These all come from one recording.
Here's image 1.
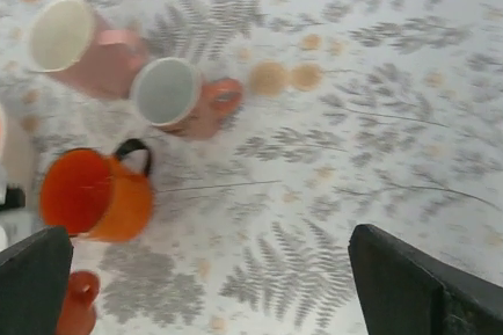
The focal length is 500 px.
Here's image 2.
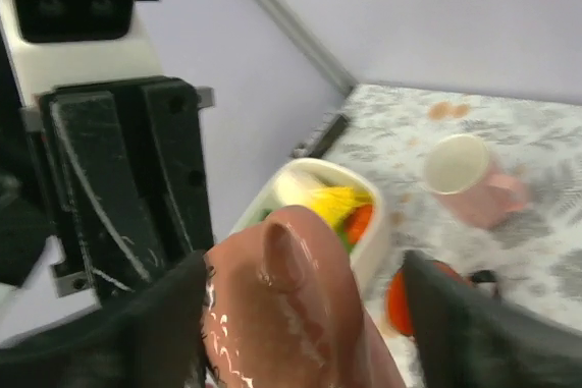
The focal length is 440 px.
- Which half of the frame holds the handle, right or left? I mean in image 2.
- Right.
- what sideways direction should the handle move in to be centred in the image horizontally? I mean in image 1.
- Right.
